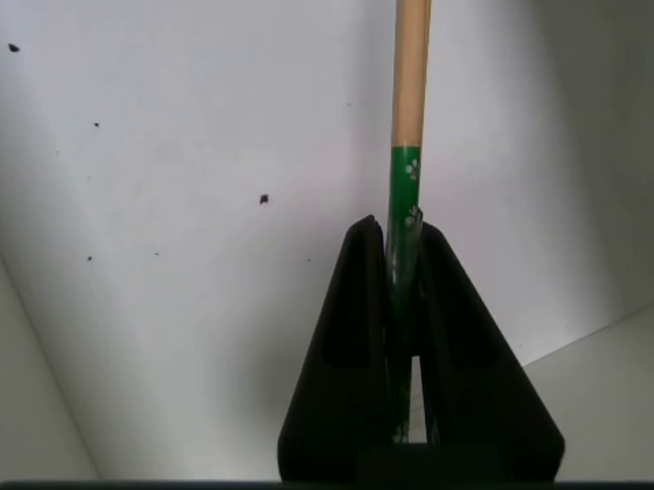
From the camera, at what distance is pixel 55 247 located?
177mm

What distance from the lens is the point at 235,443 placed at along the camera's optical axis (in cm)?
19.0

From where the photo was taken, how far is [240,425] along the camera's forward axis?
189mm

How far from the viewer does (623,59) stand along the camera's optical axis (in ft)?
0.678

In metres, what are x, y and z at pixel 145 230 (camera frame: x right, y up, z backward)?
(-0.072, 0.006, -0.181)

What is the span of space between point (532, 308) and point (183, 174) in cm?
16.8

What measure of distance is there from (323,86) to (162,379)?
139 mm

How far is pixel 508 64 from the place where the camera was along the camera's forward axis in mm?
199

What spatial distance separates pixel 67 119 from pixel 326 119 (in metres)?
0.099

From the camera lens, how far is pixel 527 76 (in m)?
0.200

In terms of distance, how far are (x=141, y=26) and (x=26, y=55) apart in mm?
42

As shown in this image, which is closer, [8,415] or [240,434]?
[8,415]

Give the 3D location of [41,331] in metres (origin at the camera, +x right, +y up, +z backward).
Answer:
(-0.110, -0.034, -0.178)

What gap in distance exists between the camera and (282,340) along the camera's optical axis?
19.0 centimetres

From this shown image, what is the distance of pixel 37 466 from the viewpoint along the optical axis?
0.158m

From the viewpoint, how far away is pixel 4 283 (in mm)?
173

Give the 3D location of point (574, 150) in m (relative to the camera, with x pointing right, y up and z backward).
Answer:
(0.120, 0.046, -0.205)

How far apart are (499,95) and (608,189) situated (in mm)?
74

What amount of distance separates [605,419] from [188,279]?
176 millimetres

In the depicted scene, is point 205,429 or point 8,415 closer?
point 8,415
